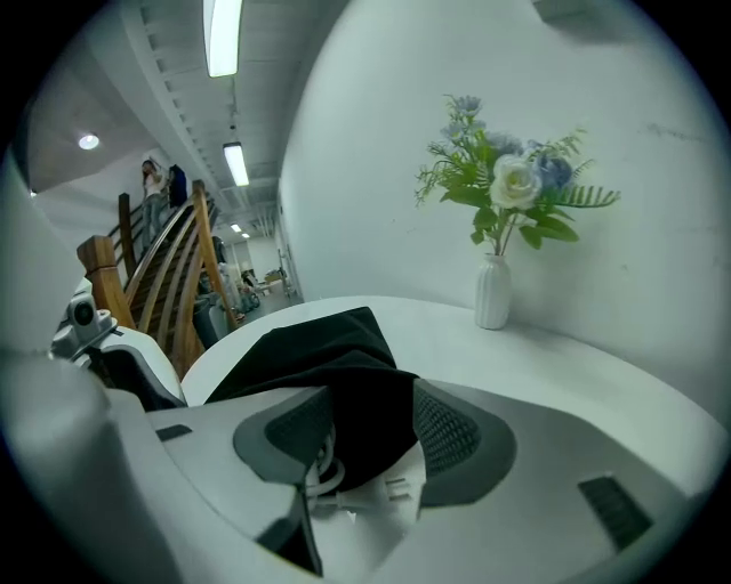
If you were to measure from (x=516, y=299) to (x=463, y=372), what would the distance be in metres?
0.188

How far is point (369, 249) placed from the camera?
66.8 cm

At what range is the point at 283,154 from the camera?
6.114 ft

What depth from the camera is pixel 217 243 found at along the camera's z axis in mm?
2768

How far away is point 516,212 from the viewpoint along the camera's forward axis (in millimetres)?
143

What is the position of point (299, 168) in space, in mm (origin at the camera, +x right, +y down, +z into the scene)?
(-593, -1099, 1256)

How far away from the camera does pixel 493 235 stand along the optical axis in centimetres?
22.4

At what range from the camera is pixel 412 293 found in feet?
1.699

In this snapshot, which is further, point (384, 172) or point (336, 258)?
point (336, 258)

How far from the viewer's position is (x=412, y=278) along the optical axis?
503mm

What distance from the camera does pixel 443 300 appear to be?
41.8 centimetres

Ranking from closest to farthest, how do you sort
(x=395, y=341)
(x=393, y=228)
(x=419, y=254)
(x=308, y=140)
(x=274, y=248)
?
(x=395, y=341) < (x=419, y=254) < (x=393, y=228) < (x=308, y=140) < (x=274, y=248)

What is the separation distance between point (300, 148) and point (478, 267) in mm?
1612

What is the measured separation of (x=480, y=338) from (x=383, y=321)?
20.1cm

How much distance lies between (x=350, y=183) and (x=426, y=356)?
71.1 centimetres

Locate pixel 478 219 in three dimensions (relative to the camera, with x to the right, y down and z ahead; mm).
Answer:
(123, -83, 165)

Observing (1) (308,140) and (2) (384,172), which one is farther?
(1) (308,140)

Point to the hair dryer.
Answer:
(379, 494)
